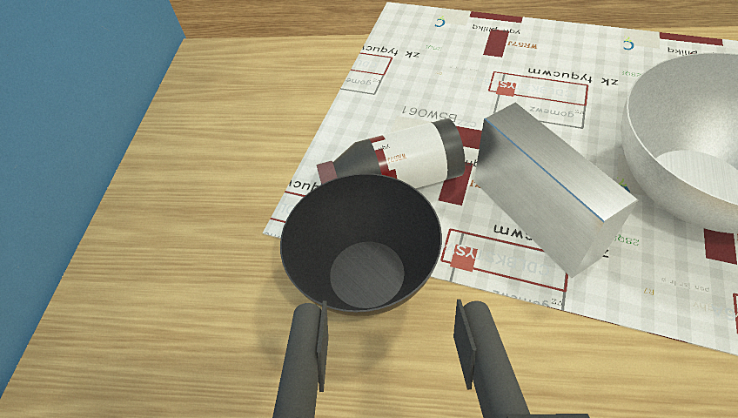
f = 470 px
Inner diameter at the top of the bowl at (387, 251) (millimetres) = 105
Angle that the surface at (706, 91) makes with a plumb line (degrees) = 25
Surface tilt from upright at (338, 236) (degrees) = 32
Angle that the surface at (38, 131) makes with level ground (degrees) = 90
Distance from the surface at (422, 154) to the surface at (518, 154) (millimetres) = 73
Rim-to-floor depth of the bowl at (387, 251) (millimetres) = 53
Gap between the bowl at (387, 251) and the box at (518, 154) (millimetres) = 69
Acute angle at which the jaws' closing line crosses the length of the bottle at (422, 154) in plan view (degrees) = 15
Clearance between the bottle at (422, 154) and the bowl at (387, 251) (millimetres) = 13
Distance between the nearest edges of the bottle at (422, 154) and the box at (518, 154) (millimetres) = 11
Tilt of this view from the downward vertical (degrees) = 36
